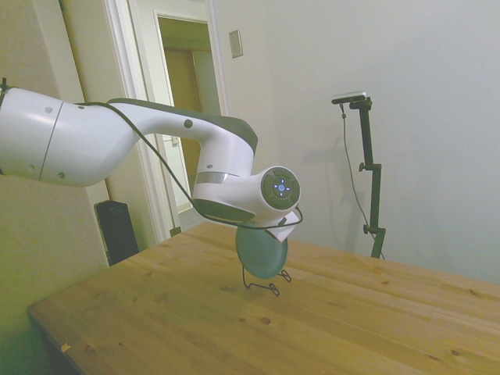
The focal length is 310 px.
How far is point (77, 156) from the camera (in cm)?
37.8
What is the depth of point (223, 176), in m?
0.496
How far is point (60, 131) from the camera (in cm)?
36.6
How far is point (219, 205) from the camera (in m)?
0.493
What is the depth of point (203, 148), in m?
0.527
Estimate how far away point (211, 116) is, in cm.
51.2
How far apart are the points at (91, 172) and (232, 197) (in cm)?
20.2
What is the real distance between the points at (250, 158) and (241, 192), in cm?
7.9
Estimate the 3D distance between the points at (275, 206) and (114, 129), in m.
0.252
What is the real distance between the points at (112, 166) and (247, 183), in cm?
19.5
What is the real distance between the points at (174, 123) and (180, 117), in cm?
1.4
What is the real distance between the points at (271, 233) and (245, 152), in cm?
18.3
